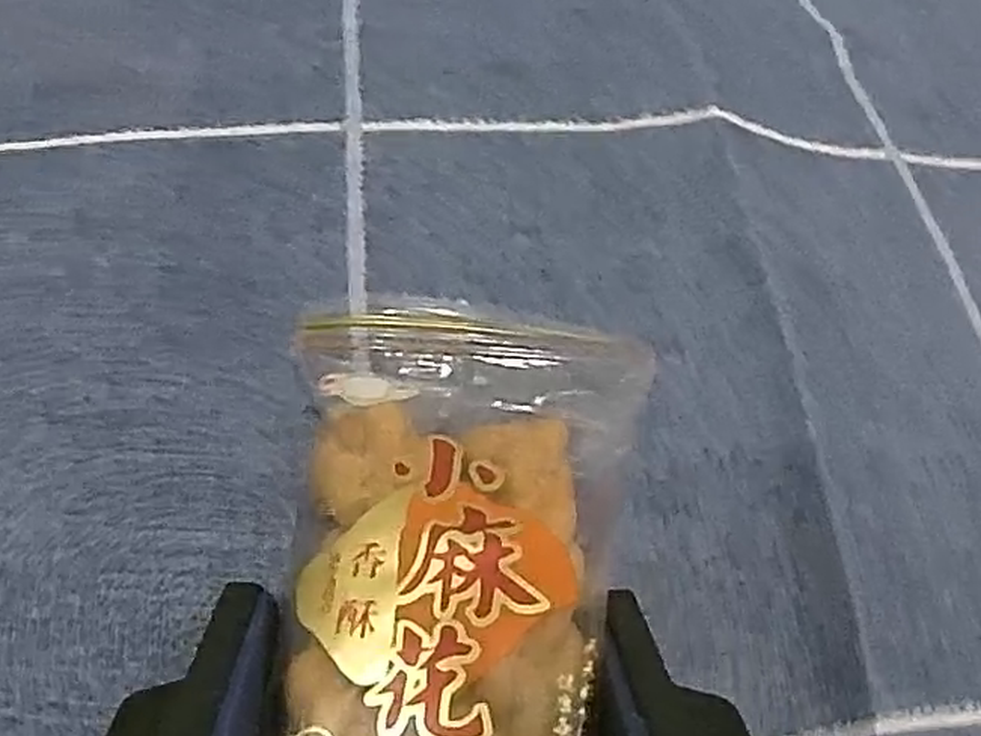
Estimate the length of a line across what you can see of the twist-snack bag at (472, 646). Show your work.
Physical span ≈ 3.6 cm
Opposite edges: (287, 631), (592, 656)
Span in pixels = √((592 − 287)² + (656 − 631)²) = 306 px
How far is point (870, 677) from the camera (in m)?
0.123
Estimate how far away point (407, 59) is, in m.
0.198
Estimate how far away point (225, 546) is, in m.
0.133
